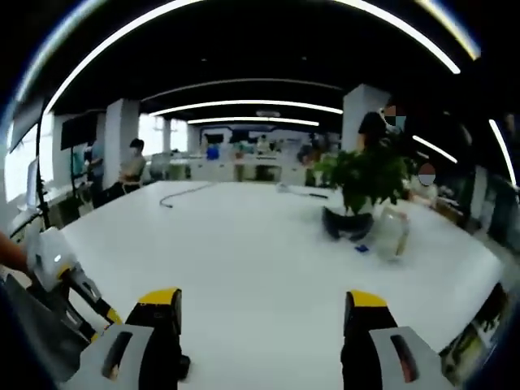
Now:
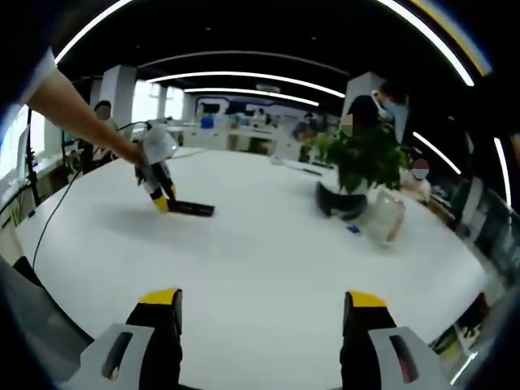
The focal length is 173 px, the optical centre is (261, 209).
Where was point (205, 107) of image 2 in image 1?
[208, 138]
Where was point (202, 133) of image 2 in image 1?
[208, 165]
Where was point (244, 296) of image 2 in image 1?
[257, 323]
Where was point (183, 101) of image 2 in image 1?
[187, 132]
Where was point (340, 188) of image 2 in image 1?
[346, 210]
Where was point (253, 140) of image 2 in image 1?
[258, 168]
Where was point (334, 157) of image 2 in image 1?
[337, 179]
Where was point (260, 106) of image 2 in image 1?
[262, 133]
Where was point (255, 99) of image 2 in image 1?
[257, 126]
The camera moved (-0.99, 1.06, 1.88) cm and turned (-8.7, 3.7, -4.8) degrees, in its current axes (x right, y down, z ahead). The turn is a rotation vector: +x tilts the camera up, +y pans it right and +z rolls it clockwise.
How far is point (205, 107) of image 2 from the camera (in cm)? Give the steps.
In image 1: (208, 138)
Lens distortion: too large to triangulate
Depth ≈ 435.2 cm
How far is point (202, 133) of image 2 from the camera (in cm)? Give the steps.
In image 1: (208, 165)
Lens distortion: too large to triangulate
Depth ≈ 242.9 cm
